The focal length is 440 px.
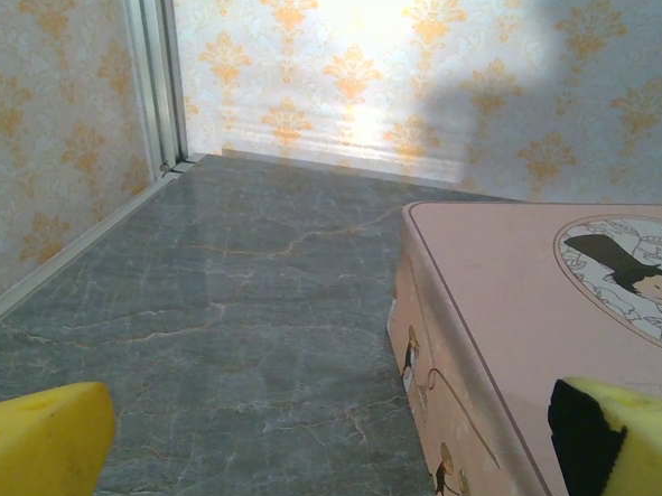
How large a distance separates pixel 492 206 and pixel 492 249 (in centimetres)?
4.6

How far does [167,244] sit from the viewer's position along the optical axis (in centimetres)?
34.4

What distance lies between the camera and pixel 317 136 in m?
0.50

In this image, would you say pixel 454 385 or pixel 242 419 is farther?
pixel 242 419

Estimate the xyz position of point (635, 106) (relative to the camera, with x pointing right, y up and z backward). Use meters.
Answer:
(0.291, 0.135, -0.420)

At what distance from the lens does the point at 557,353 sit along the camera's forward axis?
0.511 feet

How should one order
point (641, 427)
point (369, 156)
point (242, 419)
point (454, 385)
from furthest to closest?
1. point (369, 156)
2. point (242, 419)
3. point (454, 385)
4. point (641, 427)

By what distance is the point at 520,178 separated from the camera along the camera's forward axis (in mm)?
477

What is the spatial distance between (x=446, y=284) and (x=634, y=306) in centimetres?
7.6

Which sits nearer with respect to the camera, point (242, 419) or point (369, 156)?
point (242, 419)

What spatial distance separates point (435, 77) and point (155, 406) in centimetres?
38.9

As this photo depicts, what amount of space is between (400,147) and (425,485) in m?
0.36

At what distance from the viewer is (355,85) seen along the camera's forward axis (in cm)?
46.5

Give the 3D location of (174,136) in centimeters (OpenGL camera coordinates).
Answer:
(-18.7, 13.3, -51.8)

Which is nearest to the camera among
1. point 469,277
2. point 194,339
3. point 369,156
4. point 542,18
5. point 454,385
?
point 454,385

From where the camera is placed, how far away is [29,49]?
0.34 metres

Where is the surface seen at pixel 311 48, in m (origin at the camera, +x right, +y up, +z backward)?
(-0.020, 0.208, -0.454)

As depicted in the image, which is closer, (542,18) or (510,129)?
(542,18)

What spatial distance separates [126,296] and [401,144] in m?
0.33

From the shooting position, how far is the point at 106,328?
10.46 inches

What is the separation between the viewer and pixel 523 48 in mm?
414

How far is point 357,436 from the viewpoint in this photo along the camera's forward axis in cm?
21.8
